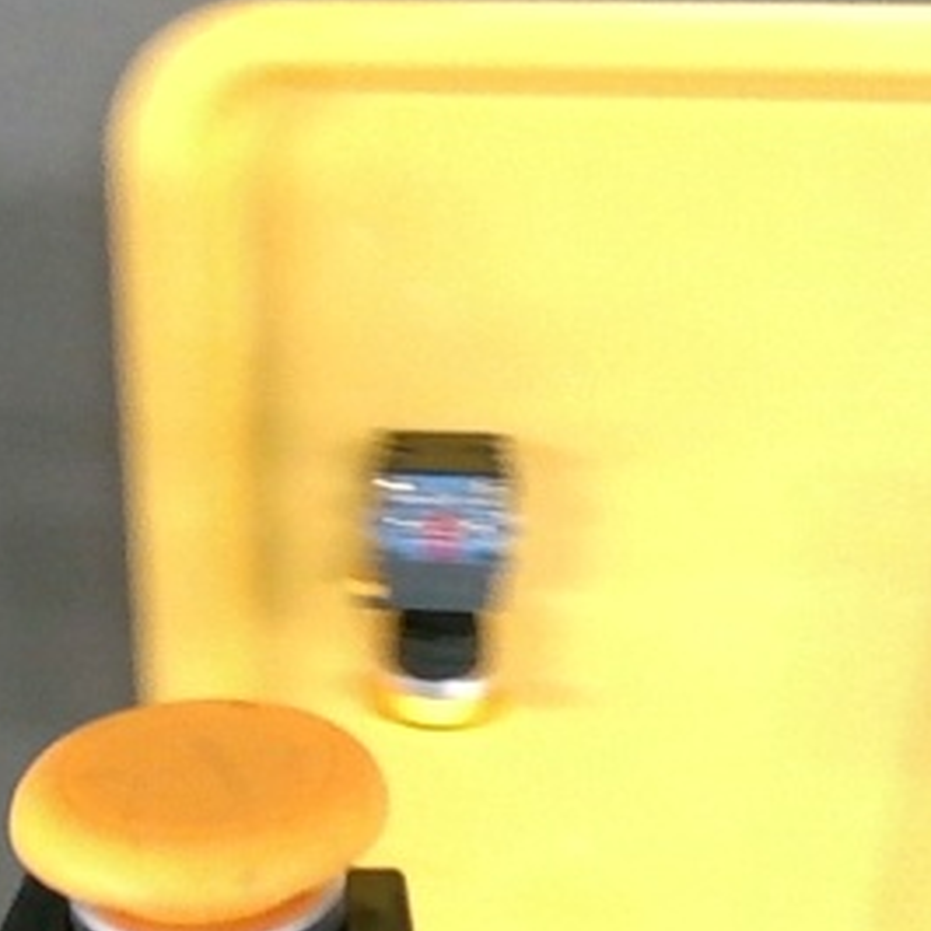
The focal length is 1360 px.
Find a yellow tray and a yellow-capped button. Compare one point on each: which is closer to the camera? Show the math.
Yellow tray: pixel (876, 327), depth ~ 33.8 cm
Yellow-capped button: pixel (201, 817), depth ~ 13.6 cm
Depths: 13.6 < 33.8
Closer: yellow-capped button
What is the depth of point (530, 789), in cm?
40.8
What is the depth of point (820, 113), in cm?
31.8
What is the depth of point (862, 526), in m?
0.360
